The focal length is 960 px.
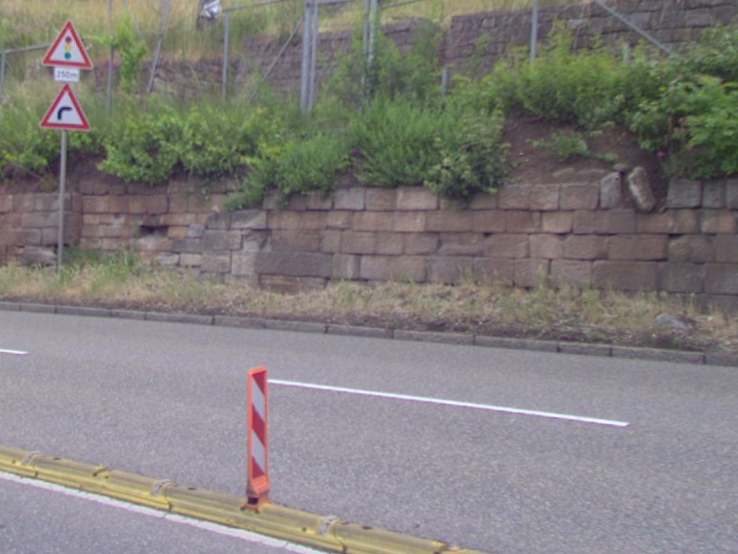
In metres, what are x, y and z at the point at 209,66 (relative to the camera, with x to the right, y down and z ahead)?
(-3.18, -4.06, 18.75)

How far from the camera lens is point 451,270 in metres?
11.9

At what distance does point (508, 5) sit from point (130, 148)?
6.32m

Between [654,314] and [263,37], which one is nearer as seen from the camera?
[654,314]

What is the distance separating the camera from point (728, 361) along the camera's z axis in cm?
970

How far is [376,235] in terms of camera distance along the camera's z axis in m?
12.4

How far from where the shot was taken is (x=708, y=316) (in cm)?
1041

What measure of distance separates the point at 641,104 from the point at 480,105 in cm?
201

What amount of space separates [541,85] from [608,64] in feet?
2.55

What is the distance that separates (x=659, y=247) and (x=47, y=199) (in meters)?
9.21

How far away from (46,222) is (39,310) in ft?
6.04

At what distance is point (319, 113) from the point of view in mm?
14587

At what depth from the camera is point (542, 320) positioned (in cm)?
1077

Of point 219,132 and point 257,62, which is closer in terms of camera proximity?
point 219,132

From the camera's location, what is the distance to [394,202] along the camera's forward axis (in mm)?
12278

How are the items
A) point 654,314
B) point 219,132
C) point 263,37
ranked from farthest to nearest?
point 263,37
point 219,132
point 654,314

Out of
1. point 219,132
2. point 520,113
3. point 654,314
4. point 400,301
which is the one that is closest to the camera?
point 654,314

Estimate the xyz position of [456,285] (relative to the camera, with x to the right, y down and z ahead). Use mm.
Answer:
(998, 87, 11817)

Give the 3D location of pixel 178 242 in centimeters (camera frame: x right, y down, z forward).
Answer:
(-280, -48, 1387)

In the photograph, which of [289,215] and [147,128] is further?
[147,128]

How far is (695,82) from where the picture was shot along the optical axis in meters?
10.6

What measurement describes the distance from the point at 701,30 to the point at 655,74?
223 cm

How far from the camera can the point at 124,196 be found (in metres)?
14.8
